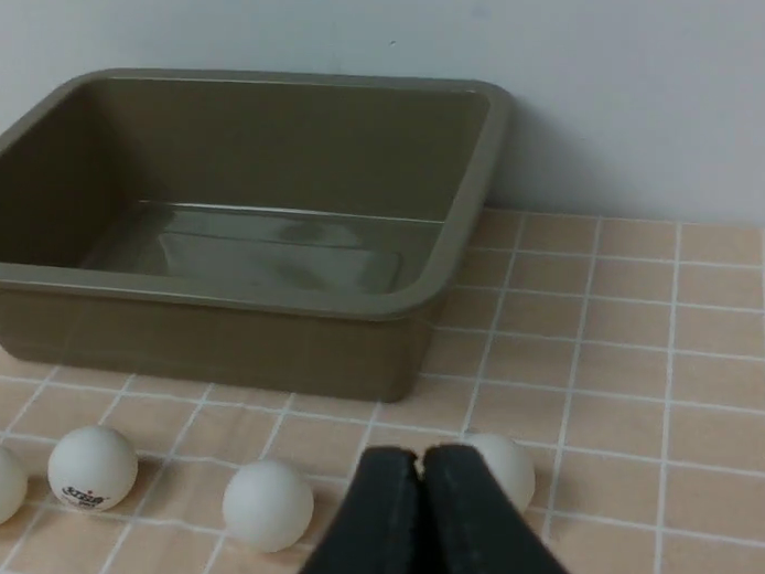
the ball at [269, 503] physical width: 39 millimeters
the ball at [269, 503] depth value: 434 millimeters
